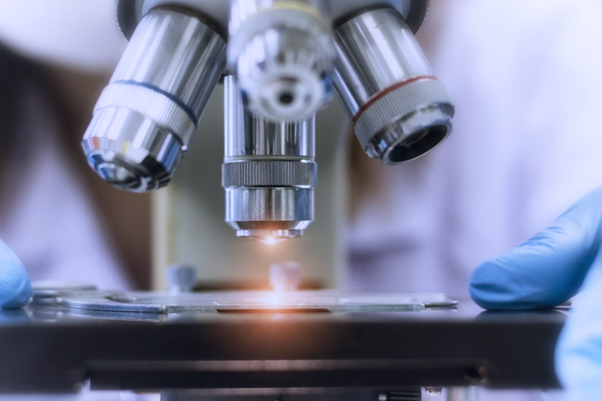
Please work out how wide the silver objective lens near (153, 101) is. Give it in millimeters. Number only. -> 22
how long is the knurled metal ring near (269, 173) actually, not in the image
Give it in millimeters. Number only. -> 23
